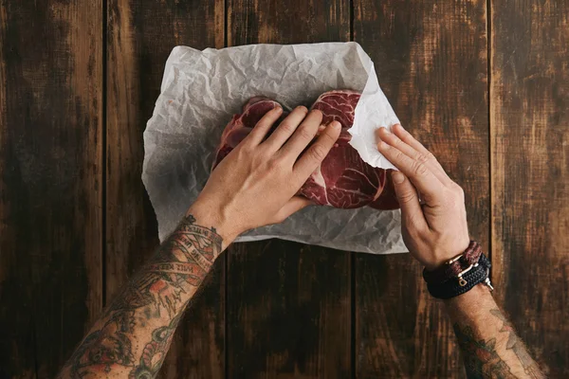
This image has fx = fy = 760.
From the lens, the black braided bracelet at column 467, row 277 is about 888 millimetres away.
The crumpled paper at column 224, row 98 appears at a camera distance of 972 millimetres.
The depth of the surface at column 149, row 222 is 1014 millimetres.
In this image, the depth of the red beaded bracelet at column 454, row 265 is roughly 891 millimetres.
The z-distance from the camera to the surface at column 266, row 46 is 973 millimetres.
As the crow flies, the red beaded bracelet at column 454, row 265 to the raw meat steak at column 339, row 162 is 185 millimetres.
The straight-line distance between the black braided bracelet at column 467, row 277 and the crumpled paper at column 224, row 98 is 375 millimetres.
